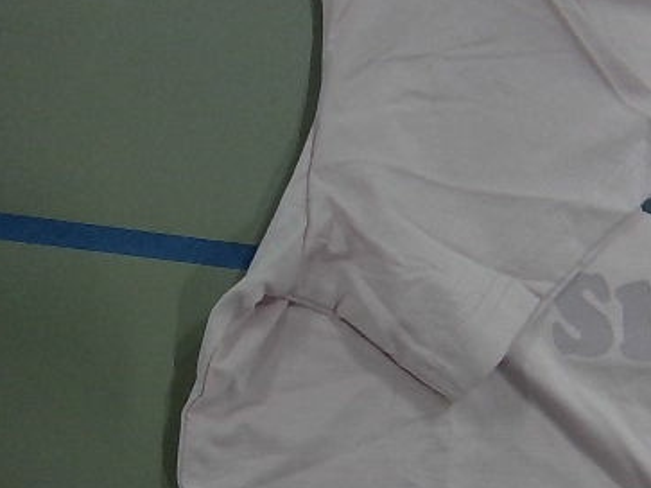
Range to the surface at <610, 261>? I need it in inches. about 13.8in
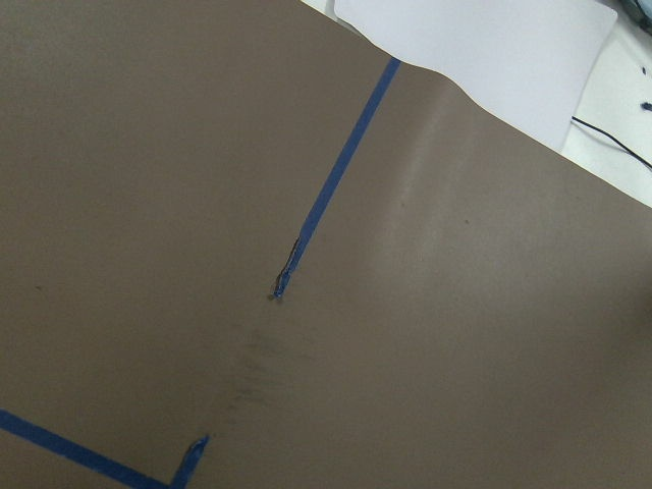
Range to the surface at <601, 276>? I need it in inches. about 17.2in
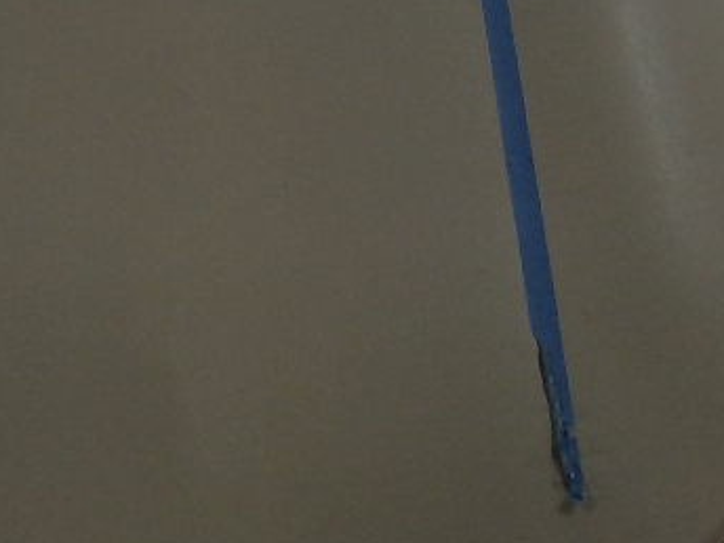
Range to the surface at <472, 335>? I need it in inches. about 13.1in
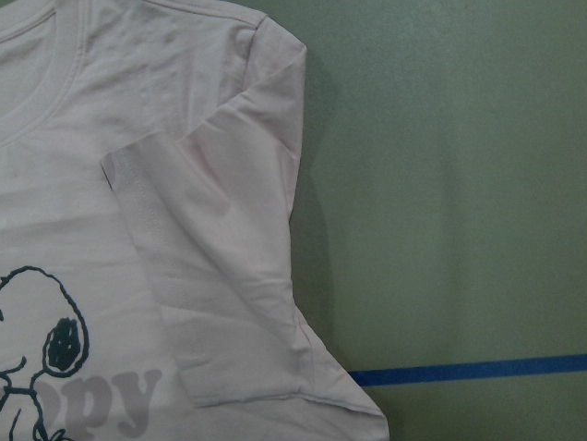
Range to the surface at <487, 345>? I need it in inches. about 10.0in
